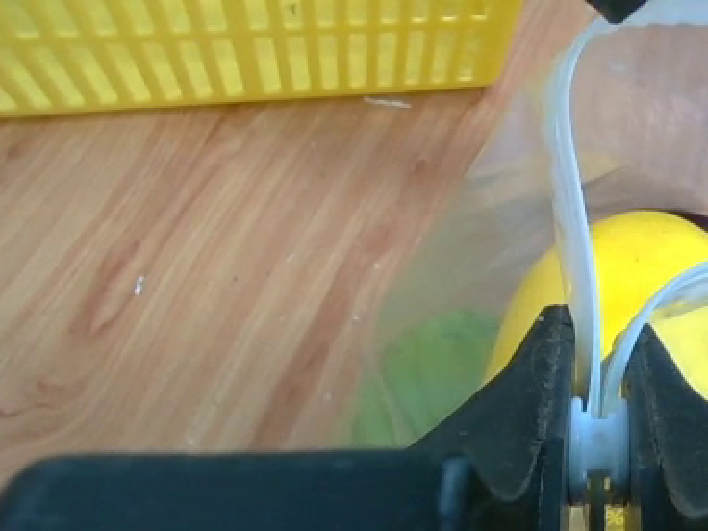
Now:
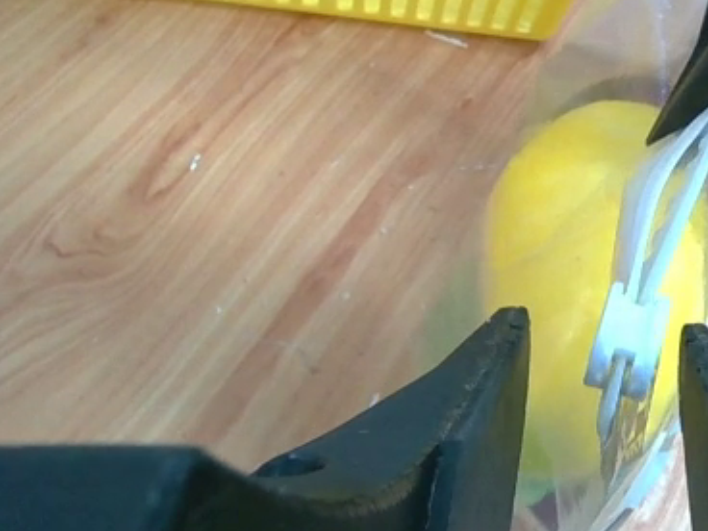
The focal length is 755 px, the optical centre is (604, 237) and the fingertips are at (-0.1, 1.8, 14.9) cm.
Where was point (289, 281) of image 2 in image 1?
[263, 394]
